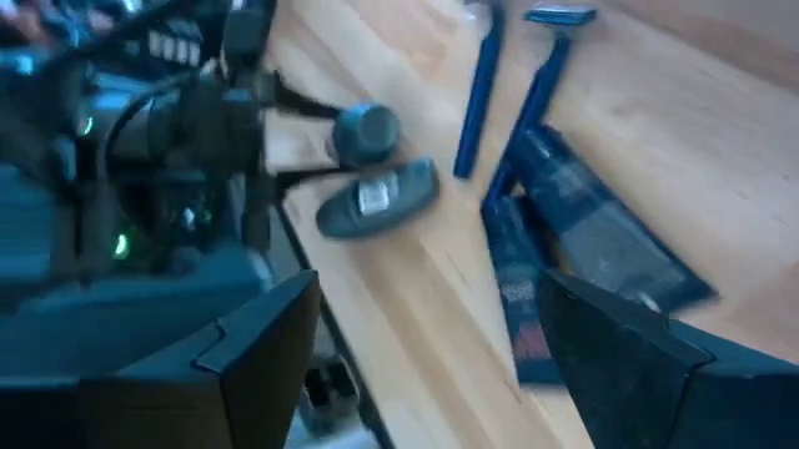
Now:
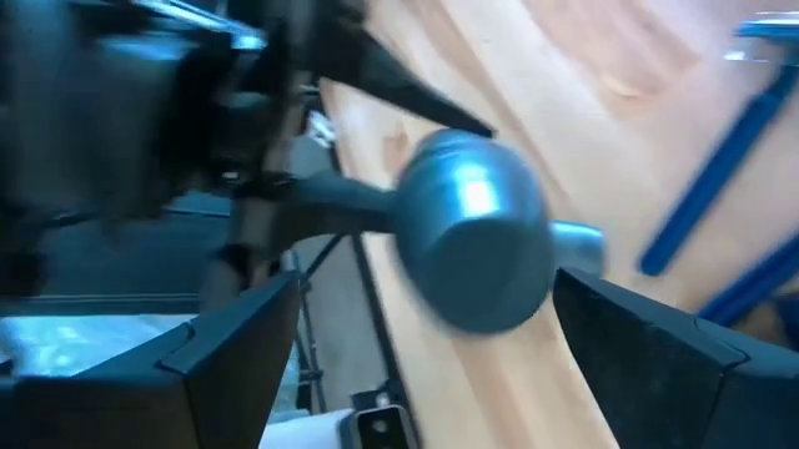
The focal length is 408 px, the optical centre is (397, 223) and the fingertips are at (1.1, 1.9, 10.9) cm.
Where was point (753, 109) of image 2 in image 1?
[483, 45]
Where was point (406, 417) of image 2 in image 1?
[347, 365]
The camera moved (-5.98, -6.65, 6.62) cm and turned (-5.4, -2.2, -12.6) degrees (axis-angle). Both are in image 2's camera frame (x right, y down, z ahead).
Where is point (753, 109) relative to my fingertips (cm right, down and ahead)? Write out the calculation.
Same point in image 1: (483, 45)
Lens distortion: small
With the camera's turn undone = (483, 45) rotated by (5.4, 2.2, 12.6) degrees = (547, 22)
Parallax in x = 547 - 753 = -206 px
Pixels from centre = 547 - 397 = 150 px
Depth = (focal length · move right - pixels from centre · move ahead) / parallax = (408 · (-5.98) - 150 · 6.62) / (-206) = (-2439.84 - 993) / (-206) = -3432.84 / (-206) = 16.7 cm
Right of the camera ≈ 14.8 cm
Down from the camera ≈ -4.7 cm
Offset = (right, down, depth) - fingertips = (14.8, -4.7, 16.7) - (1.1, 1.9, 10.9) = (13.7, -6.6, 5.8) cm
Between the fingers? no
